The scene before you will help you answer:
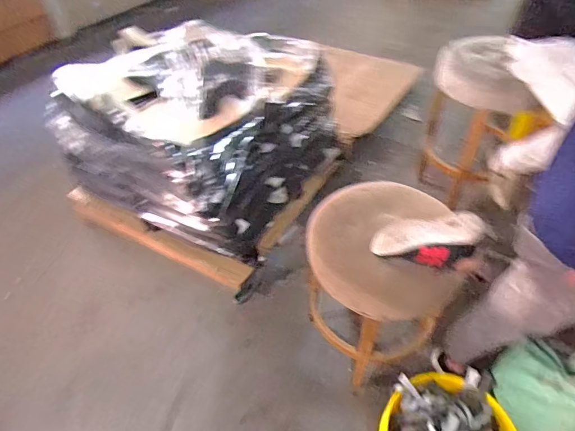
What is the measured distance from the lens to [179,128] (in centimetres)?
135.0

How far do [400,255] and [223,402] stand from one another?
85.6cm

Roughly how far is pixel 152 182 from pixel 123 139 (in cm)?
22.6

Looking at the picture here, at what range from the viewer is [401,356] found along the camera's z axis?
4.473ft

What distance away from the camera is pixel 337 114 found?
2.803m

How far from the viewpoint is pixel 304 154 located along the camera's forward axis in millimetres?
1772

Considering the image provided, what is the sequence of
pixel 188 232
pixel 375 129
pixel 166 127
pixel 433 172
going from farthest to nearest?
1. pixel 375 129
2. pixel 433 172
3. pixel 188 232
4. pixel 166 127

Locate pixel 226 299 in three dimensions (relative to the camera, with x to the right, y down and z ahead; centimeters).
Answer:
(-25.8, 35.8, 169.4)

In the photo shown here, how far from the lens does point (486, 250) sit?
1006 millimetres

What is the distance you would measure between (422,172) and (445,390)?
4.487 ft

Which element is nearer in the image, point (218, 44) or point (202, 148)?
point (202, 148)

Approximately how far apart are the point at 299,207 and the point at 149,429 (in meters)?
1.072

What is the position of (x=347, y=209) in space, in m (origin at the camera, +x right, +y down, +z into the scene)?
(0.179, -0.018, 1.186)

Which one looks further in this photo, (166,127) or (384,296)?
(166,127)

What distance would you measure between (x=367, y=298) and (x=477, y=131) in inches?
44.38

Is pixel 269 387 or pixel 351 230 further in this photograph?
pixel 269 387

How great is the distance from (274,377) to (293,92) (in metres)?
1.131

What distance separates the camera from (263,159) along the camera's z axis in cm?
153.2

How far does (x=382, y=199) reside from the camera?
123.4cm

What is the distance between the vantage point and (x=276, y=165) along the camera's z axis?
162.6cm

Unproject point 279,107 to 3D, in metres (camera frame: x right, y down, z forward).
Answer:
(-0.031, -0.413, 1.527)

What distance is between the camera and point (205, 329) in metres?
1.658

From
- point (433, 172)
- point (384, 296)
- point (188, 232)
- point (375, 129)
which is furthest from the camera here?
point (375, 129)
